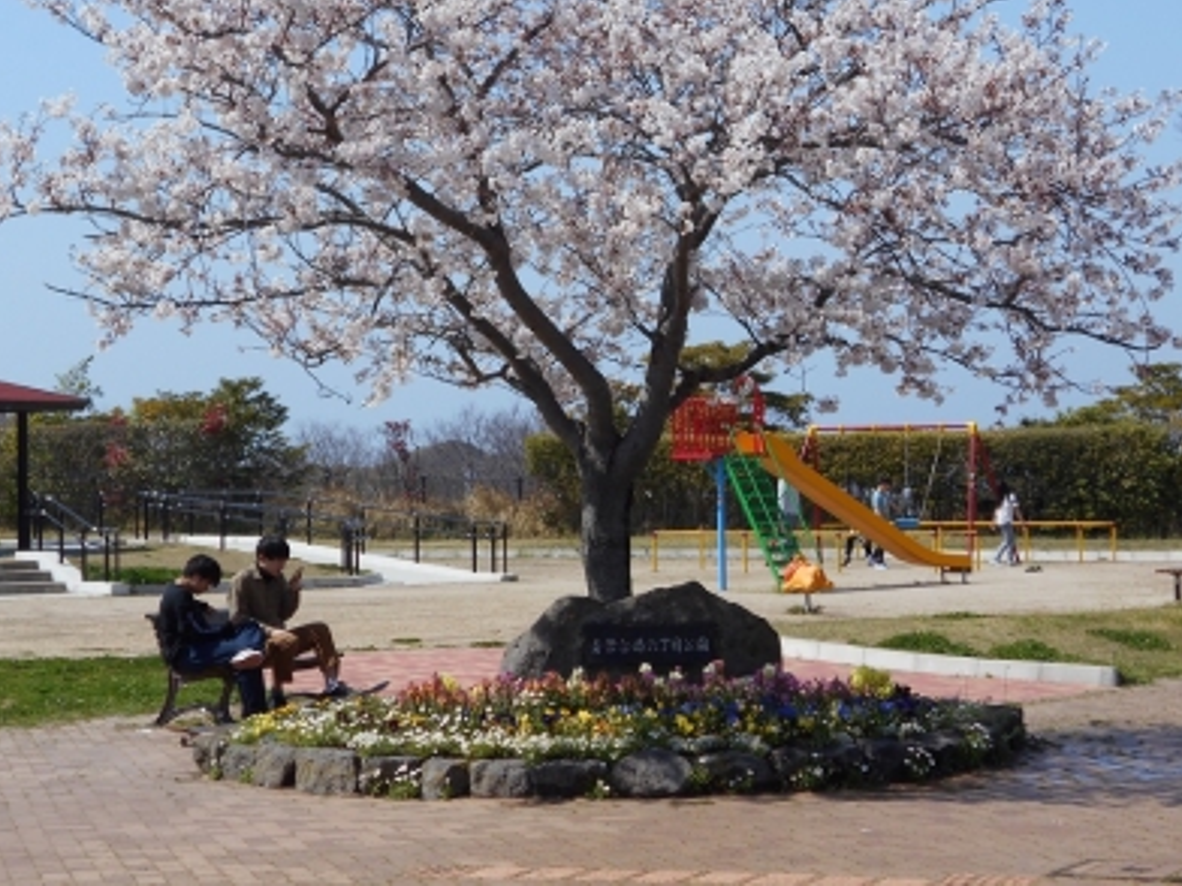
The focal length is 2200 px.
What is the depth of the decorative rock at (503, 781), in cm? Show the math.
Edges: (469, 780), (529, 779)
Real span: about 30.2 cm
Span in pixels = sqrt((529 - 469)^2 + (780 - 779)^2) = 60 px
Distance from the camera = focal length * real span / span in pixels = 2200 * 30.2 / 60 = 1107.3 cm
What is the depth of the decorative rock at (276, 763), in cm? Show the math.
Edges: (273, 743), (273, 788)
Real span: about 23.8 cm
Span in pixels = 788 - 743 = 45 px
Distance from the camera = focal length * real span / span in pixels = 2200 * 23.8 / 45 = 1163.6 cm
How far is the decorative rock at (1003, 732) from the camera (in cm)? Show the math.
Edges: (1003, 703), (1003, 760)
Real span: about 32.1 cm
Span in pixels = 760 - 703 = 57 px
Distance from the camera = focal length * real span / span in pixels = 2200 * 32.1 / 57 = 1238.9 cm
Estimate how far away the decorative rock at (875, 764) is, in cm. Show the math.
Edges: (841, 758), (904, 758)
Real span: about 33.3 cm
Span in pixels = 904 - 841 = 63 px
Distance from the camera = focal length * real span / span in pixels = 2200 * 33.3 / 63 = 1162.9 cm
